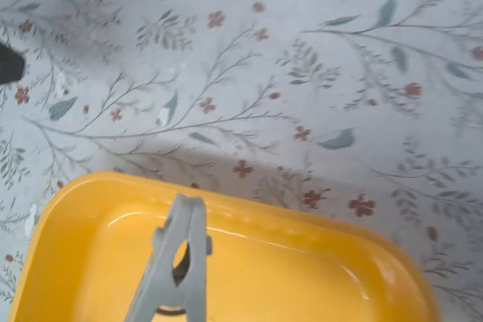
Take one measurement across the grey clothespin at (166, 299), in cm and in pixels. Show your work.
Real size ≈ 2.1 cm
Edges: (137, 289), (206, 314)
Apparent size = √((206 − 137)² + (314 − 289)²) = 73 px
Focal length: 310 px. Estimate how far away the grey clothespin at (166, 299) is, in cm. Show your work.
Distance from the camera = focal length × real size / apparent size = 310 × 2.1 / 73 = 8.9 cm
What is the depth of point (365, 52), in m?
0.26
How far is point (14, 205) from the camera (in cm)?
29.8
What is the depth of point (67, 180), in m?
0.29
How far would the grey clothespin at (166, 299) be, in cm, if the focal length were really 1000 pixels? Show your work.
Distance from the camera = focal length × real size / apparent size = 1000 × 2.1 / 73 = 28.8 cm
